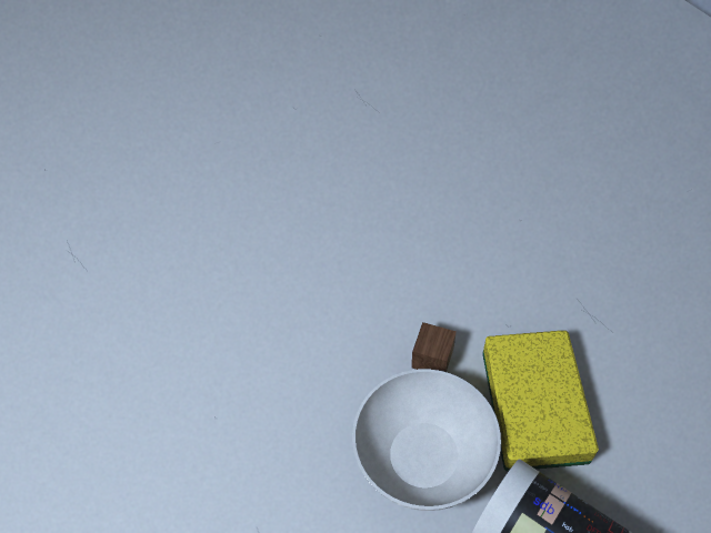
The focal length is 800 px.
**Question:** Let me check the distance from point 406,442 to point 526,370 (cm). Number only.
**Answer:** 10.0

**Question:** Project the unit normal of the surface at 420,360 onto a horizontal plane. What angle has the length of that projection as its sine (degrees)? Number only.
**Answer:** 89

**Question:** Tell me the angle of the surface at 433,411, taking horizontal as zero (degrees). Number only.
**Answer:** 43

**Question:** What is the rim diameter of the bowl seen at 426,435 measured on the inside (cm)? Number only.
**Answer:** 9.4

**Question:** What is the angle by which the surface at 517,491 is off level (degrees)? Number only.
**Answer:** 2

